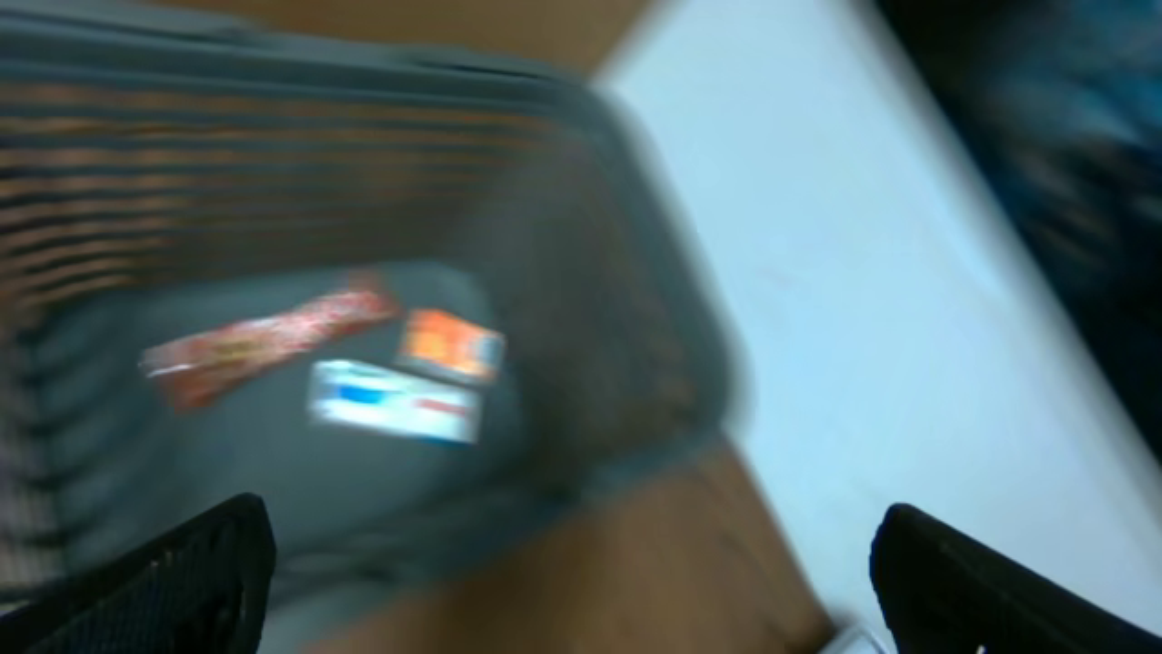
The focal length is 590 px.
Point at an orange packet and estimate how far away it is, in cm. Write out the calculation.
Pixel: (451, 342)
Endpoints: (408, 332), (497, 362)
Size in the image = √((497 − 408)² + (362 − 332)²) = 94 px
True size ≈ 9.3 cm
Distance from the camera = focal length × true size / size in the image = 590 × 9.3 / 94 = 58.4 cm
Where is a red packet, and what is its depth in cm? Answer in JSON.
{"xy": [264, 336], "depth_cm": 48.4}
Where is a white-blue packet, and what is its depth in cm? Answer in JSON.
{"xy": [393, 400], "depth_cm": 52.4}
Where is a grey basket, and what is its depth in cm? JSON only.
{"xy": [640, 289], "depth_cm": 45.8}
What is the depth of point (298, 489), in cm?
45.9
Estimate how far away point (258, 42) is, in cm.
31.8
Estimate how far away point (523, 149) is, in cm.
49.7
